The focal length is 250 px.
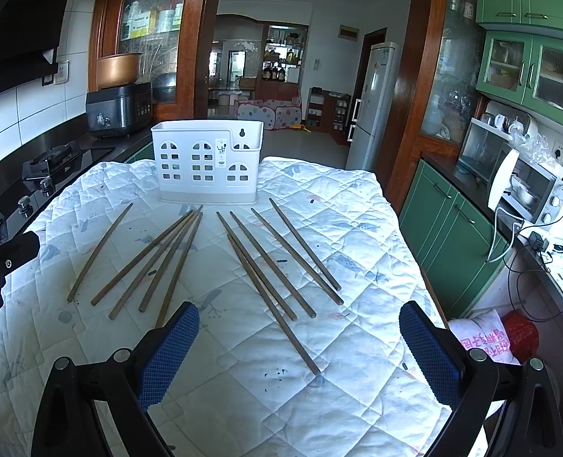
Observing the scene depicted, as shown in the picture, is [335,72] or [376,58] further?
[335,72]

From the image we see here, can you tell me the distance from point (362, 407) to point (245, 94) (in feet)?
17.31

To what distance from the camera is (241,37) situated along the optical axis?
12.443 feet

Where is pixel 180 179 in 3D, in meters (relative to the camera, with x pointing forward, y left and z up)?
(0.411, 0.180, 0.088)

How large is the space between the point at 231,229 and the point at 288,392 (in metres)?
0.26

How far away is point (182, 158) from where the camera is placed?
387mm

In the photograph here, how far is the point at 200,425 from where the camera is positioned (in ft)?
0.52

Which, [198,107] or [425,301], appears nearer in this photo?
[425,301]

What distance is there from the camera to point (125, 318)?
0.760 feet

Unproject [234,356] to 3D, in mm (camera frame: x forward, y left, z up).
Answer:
(219, 48, -127)

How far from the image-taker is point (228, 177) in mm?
416

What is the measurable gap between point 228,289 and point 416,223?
4.009 ft

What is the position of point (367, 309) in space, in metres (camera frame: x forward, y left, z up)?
(0.281, -0.105, -0.100)

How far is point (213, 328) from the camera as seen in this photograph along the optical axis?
244 mm

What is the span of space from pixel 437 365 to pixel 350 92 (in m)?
4.69

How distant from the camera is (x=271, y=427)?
6.46 inches

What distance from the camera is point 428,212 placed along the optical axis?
1101 millimetres

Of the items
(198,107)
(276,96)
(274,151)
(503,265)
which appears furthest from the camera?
(276,96)

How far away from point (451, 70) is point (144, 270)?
1569mm

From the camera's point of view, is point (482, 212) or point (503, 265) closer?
point (503, 265)

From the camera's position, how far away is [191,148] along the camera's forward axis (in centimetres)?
37.7

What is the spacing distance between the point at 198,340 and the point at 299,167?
0.45 m

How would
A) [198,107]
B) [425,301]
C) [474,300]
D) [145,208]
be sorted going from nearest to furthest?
[425,301] → [145,208] → [474,300] → [198,107]
